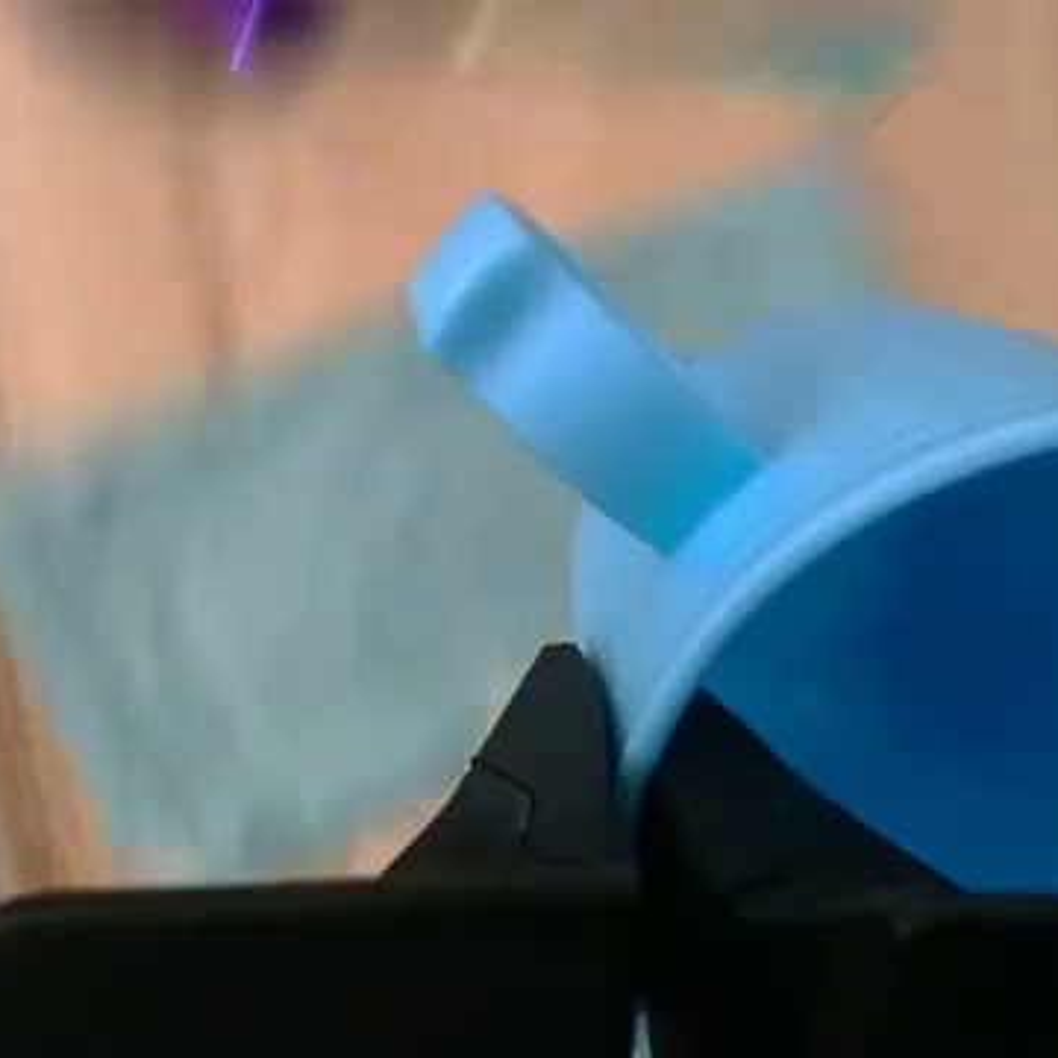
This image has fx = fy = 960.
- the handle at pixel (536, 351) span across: 14 millimetres
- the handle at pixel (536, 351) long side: 35 millimetres
